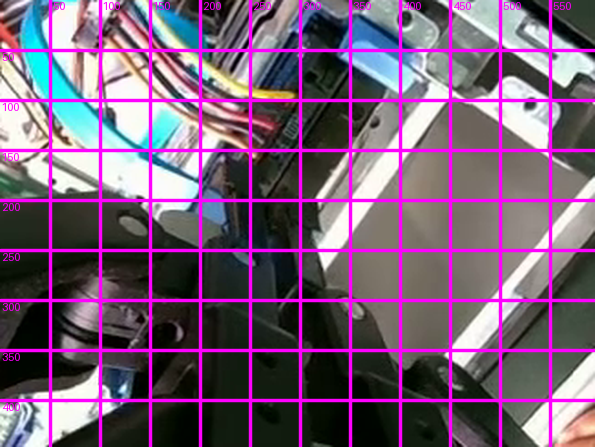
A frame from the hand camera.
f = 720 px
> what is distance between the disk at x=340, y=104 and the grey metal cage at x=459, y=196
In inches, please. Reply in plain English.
4.1 inches or so.
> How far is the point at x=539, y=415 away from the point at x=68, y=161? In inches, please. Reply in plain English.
Looks like 11.5 inches.
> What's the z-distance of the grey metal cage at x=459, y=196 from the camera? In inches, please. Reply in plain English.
The camera is 10.5 inches from the grey metal cage at x=459, y=196.
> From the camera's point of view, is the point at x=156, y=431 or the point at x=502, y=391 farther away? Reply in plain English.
It's the point at x=502, y=391.
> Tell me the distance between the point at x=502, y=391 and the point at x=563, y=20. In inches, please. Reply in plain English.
3.5 inches
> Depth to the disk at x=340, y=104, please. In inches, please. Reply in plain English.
Looks like 6.8 inches.
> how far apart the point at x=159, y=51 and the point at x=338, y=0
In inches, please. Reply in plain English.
Around 1.7 inches, point to point.
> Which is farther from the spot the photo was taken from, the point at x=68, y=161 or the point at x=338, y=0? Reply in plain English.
The point at x=68, y=161, it's more distant.
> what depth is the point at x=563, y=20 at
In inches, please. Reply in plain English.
I'd estimate 6.0 inches.
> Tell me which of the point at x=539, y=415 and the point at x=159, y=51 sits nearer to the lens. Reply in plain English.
It's the point at x=159, y=51.
